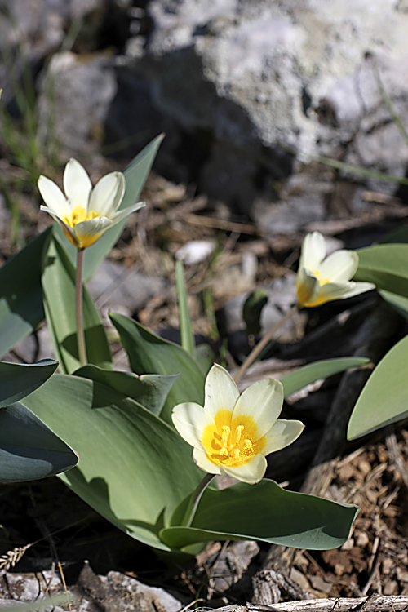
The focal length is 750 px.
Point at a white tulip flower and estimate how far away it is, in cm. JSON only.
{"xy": [236, 427], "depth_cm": 34.7}
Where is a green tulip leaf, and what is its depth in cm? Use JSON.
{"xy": [263, 518], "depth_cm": 35.9}
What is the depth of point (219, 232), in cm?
71.6
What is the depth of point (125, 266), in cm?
69.2
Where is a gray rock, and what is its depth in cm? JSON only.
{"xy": [76, 101], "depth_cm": 73.4}
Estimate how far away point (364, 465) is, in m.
0.480
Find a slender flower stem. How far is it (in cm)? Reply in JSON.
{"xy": [80, 308], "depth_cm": 39.6}
